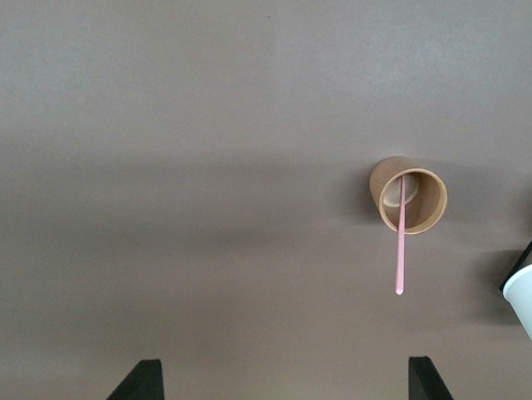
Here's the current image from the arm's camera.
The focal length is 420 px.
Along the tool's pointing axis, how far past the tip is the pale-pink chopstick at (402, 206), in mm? Estimated 378 mm.
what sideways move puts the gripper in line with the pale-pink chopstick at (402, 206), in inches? Maybe 5.0 in right.
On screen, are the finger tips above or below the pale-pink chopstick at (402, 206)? The finger tips appear below the pale-pink chopstick at (402, 206) in the shot.
